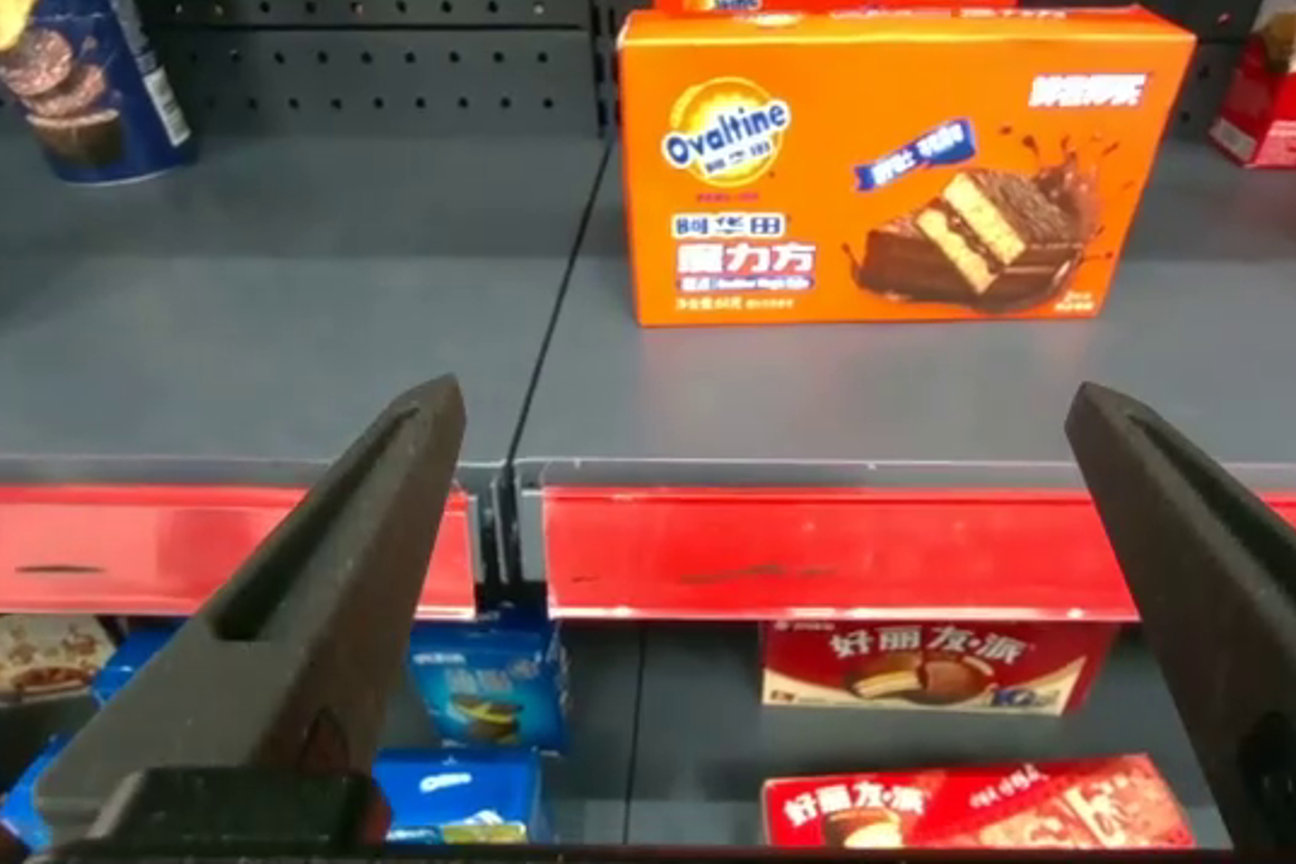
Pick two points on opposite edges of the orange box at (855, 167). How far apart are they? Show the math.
True span ≈ 17.5 cm
Endpoints: (627, 169), (1150, 165)
Span in pixels = √((1150 - 627)² + (169 - 165)²) = 523 px
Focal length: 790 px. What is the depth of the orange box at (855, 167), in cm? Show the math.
Depth = focal length × true span / span in pixels = 790 × 17.5 / 523 = 26.4 cm
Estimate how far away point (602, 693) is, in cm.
64.1
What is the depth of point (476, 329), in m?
0.296
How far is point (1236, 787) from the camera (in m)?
0.083
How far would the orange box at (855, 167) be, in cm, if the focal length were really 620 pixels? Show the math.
Depth = focal length × true span / span in pixels = 620 × 17.5 / 523 = 20.7 cm
